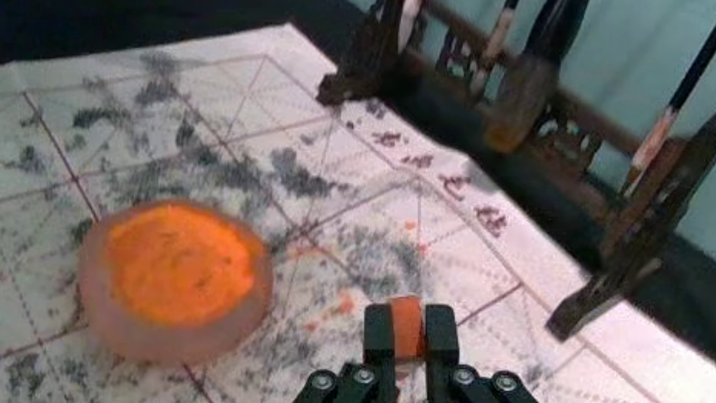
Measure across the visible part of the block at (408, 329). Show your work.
Actual size ≈ 1.6 cm
Opposite edges: (405, 295), (411, 360)
Size in the image = √((411 - 405)² + (360 - 295)²) = 65 px
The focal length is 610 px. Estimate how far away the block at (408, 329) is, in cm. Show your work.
Distance from the camera = focal length · actual size / size in the image = 610 · 1.6 / 65 = 15.0 cm
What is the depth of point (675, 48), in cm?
44.0
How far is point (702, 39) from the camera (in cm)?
42.4
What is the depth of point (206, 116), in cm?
44.3
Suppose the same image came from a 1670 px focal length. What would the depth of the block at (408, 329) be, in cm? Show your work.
Distance from the camera = focal length · actual size / size in the image = 1670 · 1.6 / 65 = 41.1 cm
